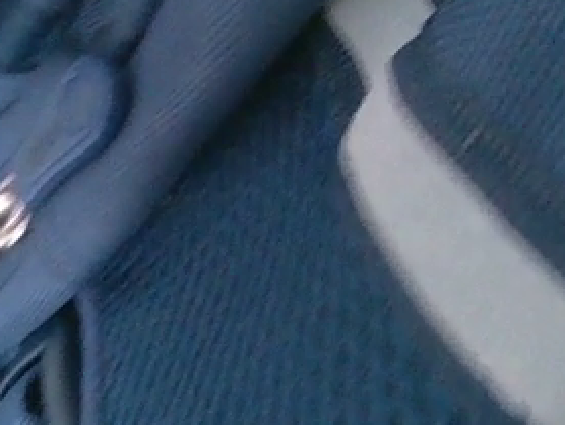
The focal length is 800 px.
Does the spot at pixel (460, 167) appear deeper in the image than the spot at pixel (187, 194)?
A. Yes
B. No
Answer: B
Guess how far the spot at pixel (100, 45) is from the lens.
A. 6.1 centimeters
B. 10.6 centimeters
C. 2.0 centimeters
D. 3.5 centimeters
Answer: B
Distance of the spot at pixel (177, 318) relative to the spot at pixel (259, 169)?
A. 5.3 centimeters
B. 2.3 centimeters
C. 3.5 centimeters
Answer: B
I'd like the distance from the camera to the spot at pixel (480, 118).
A. 12.5 centimeters
B. 7.1 centimeters
C. 2.3 centimeters
D. 4.0 centimeters
Answer: B
I need the actual distance from the spot at pixel (187, 194) to the spot at pixel (480, 118), not the on-screen one.
A. 4.8 centimeters
B. 10.3 centimeters
Answer: A
Estimate the real-world distance between the spot at pixel (460, 167) and the spot at pixel (100, 45).
A. 2.9 centimeters
B. 5.5 centimeters
Answer: B
Distance of the spot at pixel (177, 318) from the lens?
A. 16.3 centimeters
B. 10.6 centimeters
Answer: B
